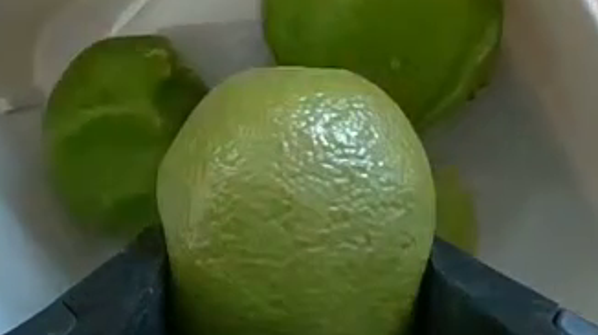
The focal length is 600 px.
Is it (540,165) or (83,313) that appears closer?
(83,313)

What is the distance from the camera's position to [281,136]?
86mm

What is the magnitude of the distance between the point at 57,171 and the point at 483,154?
0.367 feet

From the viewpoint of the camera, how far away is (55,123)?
0.466 ft

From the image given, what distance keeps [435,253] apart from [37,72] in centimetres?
13.5

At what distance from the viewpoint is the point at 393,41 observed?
122 millimetres

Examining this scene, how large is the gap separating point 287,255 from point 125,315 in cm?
2.4

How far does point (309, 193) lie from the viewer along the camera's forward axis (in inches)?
3.30

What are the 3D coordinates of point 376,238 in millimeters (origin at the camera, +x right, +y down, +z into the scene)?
(10, 10, 85)

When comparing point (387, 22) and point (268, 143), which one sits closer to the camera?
point (268, 143)

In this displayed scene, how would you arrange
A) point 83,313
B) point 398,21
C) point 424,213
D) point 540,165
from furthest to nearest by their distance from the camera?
point 540,165 > point 398,21 > point 424,213 > point 83,313

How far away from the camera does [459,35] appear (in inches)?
4.75

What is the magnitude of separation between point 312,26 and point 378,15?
1.3 cm

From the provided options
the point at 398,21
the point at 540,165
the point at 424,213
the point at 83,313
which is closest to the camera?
the point at 83,313

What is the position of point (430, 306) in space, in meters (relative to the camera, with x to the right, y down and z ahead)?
(0.016, 0.018, 0.080)

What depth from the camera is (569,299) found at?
177mm

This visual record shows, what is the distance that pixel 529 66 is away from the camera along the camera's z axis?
0.510 feet

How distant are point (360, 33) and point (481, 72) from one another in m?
0.026

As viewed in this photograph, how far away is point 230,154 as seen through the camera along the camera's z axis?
86 mm

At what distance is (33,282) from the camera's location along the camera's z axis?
0.156 meters

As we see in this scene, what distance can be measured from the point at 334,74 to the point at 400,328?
4.0cm

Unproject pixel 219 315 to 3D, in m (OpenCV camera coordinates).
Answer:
(-0.012, 0.021, 0.086)

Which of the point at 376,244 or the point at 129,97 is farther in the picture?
the point at 129,97
